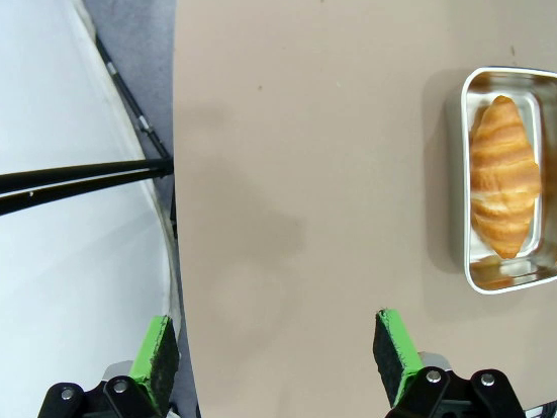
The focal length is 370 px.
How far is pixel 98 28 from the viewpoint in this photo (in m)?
1.104

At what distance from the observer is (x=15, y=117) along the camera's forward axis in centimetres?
65.5

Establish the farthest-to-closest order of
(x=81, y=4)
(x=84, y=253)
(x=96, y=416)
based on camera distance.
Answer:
(x=81, y=4) > (x=84, y=253) > (x=96, y=416)

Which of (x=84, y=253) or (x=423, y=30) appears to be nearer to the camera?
(x=423, y=30)

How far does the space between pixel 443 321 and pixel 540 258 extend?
0.399ft

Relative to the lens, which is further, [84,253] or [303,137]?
[84,253]

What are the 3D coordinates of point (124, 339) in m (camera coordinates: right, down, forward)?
(-0.363, 0.302, 0.774)

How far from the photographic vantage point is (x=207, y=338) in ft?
1.107

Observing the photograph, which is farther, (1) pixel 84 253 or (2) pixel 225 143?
(1) pixel 84 253

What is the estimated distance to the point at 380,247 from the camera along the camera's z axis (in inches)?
12.54

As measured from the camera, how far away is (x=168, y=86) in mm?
1120

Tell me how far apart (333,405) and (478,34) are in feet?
1.310

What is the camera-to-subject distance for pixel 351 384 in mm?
340

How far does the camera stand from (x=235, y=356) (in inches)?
13.37

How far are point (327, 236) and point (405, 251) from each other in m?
0.075

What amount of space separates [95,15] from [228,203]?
1221 mm

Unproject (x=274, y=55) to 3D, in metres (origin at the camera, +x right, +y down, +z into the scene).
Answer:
(-0.004, -0.132, 0.296)

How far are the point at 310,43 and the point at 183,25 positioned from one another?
114 mm

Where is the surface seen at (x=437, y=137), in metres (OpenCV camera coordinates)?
(0.140, -0.065, 0.302)

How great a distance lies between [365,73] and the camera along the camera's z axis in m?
0.296

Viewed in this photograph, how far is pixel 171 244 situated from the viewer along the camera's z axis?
1.122 meters

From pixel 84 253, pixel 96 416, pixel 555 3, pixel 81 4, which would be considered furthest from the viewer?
pixel 81 4

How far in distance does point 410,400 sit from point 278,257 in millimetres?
243
